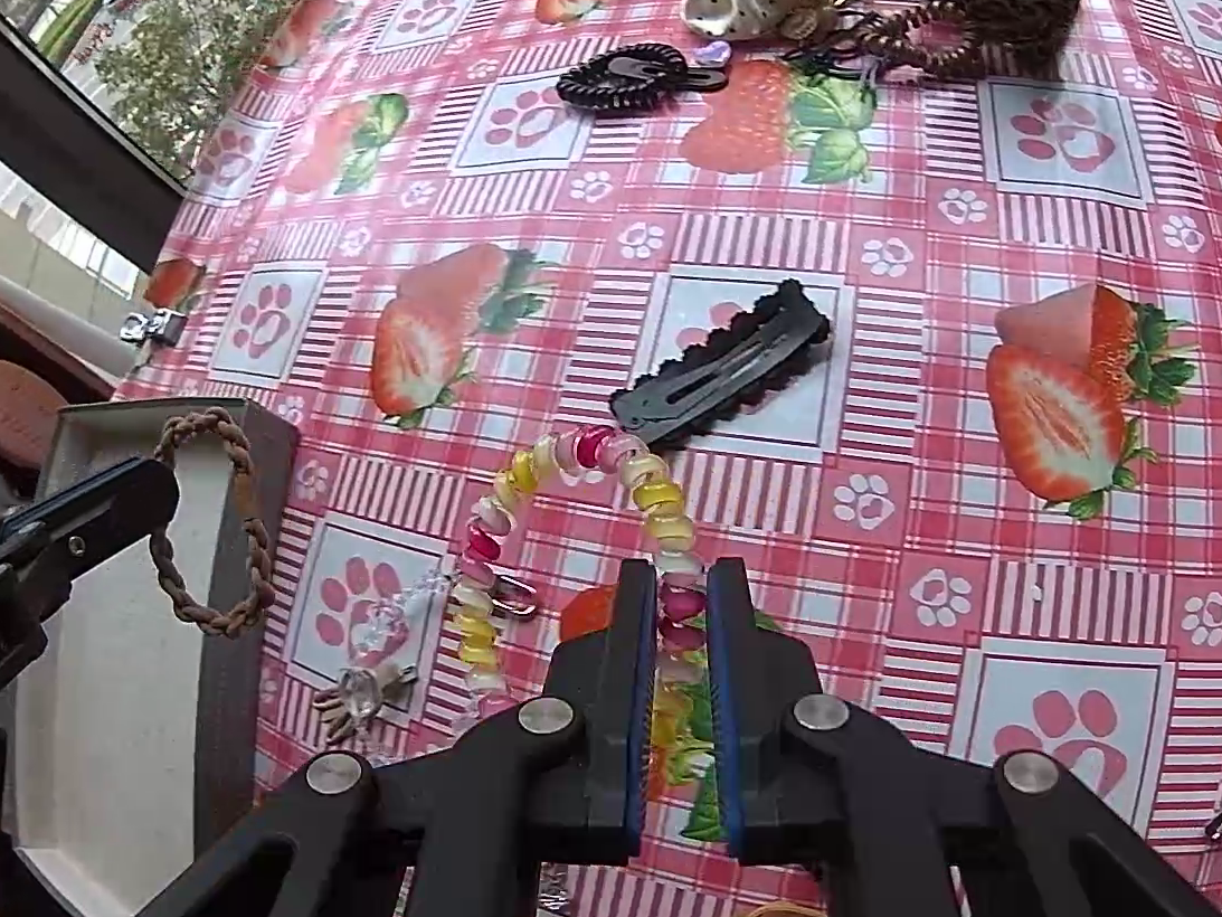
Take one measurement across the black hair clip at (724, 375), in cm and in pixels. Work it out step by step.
Physical span ~ 2.7 cm
Opposite edges: (704, 344), (745, 406)
Span in the image = sqrt((745 - 704)**2 + (406 - 344)**2) = 74 px
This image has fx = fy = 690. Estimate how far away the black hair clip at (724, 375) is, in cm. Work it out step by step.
Distance from the camera = focal length * physical span / span in the image = 690 * 2.7 / 74 = 25.2 cm
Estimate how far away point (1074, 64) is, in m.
0.263
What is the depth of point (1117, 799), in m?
0.159
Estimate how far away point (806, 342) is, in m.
0.233
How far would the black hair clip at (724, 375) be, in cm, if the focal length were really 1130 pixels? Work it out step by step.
Distance from the camera = focal length * physical span / span in the image = 1130 * 2.7 / 74 = 41.2 cm
